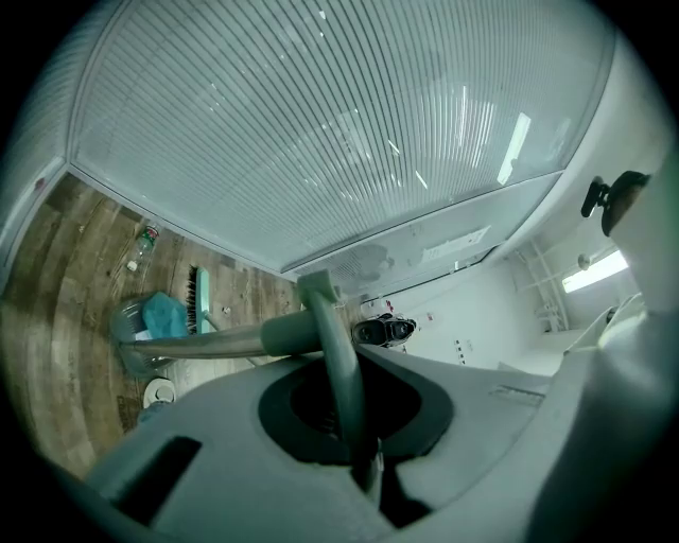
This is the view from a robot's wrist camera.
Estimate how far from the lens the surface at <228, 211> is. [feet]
1.8 feet
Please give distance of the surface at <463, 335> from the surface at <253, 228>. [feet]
11.1 feet
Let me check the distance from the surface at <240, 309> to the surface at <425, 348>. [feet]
9.6 feet
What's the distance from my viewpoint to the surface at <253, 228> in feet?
2.3 feet
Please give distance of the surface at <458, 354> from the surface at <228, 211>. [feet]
11.6 feet
